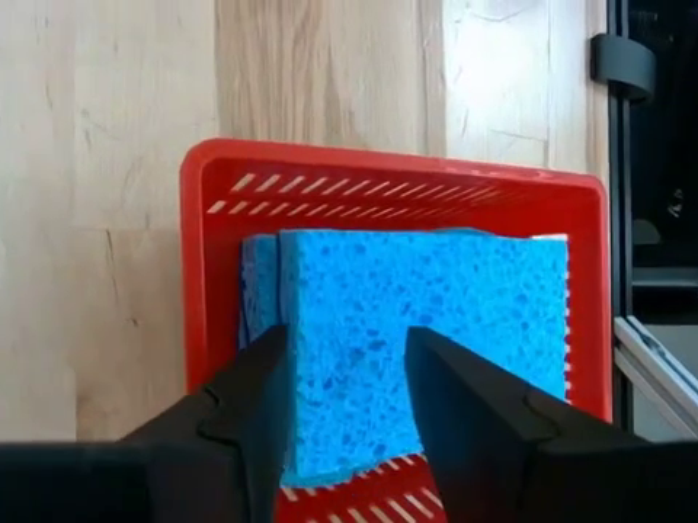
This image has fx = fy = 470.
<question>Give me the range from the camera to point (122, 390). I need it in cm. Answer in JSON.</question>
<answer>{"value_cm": 13.9}</answer>
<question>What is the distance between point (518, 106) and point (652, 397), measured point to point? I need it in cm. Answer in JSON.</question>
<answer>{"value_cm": 17.3}</answer>
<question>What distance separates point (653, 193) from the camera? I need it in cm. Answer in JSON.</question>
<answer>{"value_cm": 67.8}</answer>
